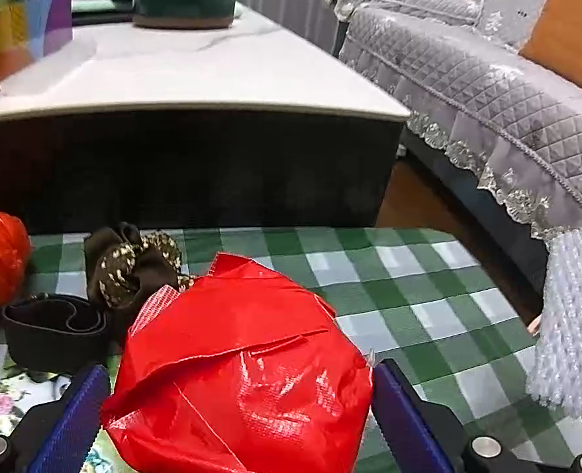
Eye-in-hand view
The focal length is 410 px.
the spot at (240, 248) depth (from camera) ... 28.8 centimetres
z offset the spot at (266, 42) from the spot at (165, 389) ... 34.9 centimetres
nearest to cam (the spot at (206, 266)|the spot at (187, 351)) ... the spot at (187, 351)
